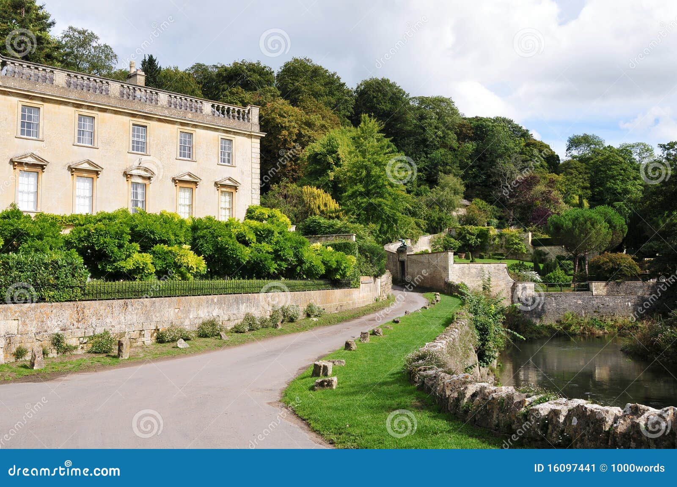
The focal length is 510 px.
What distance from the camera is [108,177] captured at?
85.0 ft

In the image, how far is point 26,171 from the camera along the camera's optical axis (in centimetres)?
2372

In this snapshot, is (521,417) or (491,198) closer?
(521,417)

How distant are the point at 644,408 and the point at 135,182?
2567 cm

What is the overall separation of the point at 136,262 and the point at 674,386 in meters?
23.3

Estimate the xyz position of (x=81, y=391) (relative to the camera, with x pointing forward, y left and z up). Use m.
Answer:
(11.29, 5.73, -3.31)

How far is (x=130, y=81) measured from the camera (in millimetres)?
29844

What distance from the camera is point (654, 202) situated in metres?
33.7

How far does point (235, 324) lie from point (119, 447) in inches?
497

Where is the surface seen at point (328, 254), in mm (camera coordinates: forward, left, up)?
(27250, 558, -604)

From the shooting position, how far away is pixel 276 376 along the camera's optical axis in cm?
1312

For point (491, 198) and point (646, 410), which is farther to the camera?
point (491, 198)

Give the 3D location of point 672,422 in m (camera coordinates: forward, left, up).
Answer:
(6.02, -3.98, -2.13)

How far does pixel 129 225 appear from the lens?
20047 mm

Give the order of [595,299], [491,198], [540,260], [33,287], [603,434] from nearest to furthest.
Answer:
[603,434]
[33,287]
[595,299]
[540,260]
[491,198]

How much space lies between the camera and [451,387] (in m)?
8.83

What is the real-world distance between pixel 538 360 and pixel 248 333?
16.9m

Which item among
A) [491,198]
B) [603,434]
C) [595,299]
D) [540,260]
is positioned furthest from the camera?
[491,198]

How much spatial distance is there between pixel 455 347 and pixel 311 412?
685 cm

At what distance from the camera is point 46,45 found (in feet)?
133

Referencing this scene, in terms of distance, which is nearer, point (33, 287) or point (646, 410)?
point (646, 410)

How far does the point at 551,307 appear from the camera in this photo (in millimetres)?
39531

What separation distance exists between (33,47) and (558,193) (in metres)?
59.1
